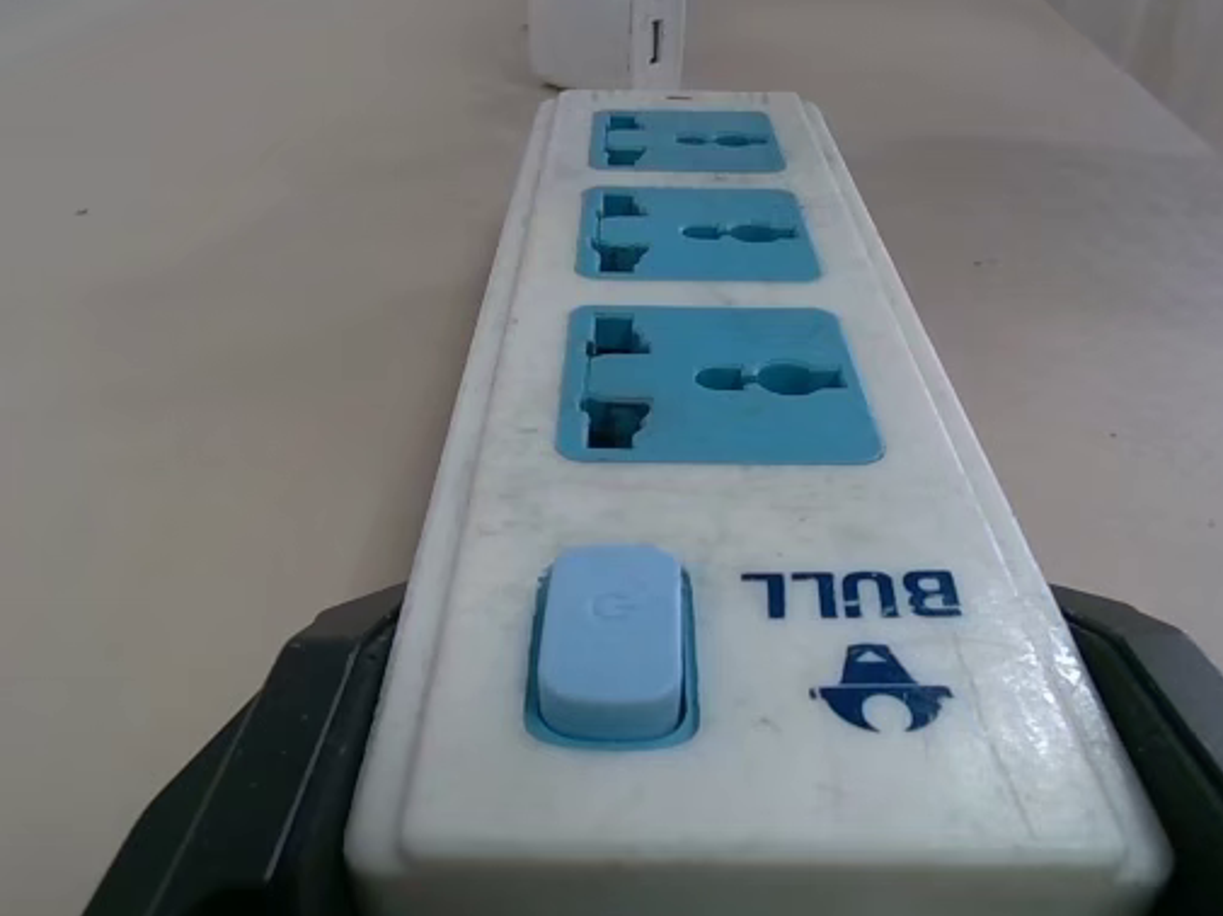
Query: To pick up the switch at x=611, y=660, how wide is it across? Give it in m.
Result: 0.011 m
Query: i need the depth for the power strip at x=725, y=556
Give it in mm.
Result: 84 mm
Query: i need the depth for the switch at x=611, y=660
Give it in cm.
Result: 7.0 cm
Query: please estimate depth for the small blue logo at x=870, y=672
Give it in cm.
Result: 7.3 cm
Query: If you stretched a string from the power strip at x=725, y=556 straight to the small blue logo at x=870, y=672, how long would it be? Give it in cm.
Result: 1.7 cm
